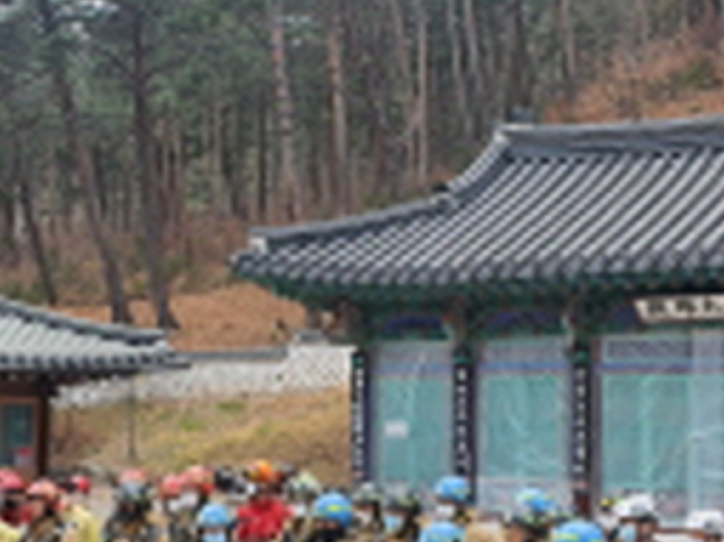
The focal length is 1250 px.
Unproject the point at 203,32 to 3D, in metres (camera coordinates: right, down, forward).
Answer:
(-5.29, -7.87, 41.26)

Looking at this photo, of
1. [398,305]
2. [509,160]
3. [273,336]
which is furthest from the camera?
[273,336]

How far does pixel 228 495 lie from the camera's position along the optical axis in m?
12.3

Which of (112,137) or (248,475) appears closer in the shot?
(248,475)

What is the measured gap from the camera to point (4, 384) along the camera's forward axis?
75.5ft

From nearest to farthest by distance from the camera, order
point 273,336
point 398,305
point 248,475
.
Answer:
point 248,475
point 398,305
point 273,336

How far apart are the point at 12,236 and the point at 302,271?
42624 mm

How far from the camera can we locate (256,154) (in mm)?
59623

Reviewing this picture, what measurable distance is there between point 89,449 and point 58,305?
50.4 ft

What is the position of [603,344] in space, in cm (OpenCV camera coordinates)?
(350, 110, 1888)

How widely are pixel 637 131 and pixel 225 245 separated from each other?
3237cm

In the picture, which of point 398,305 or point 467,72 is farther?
point 467,72

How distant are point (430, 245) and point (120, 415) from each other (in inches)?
693

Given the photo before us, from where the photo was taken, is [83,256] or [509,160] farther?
[83,256]

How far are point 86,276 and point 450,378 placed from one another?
34785 millimetres

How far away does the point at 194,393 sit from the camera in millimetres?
35156

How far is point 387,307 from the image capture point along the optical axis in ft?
67.5

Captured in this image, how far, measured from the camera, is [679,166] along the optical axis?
21.9 m

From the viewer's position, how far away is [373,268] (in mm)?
19465

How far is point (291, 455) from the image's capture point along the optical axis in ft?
94.1

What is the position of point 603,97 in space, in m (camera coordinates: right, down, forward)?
(9.52, -6.89, 51.93)

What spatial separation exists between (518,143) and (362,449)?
23.1 feet

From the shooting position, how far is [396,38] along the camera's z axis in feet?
165
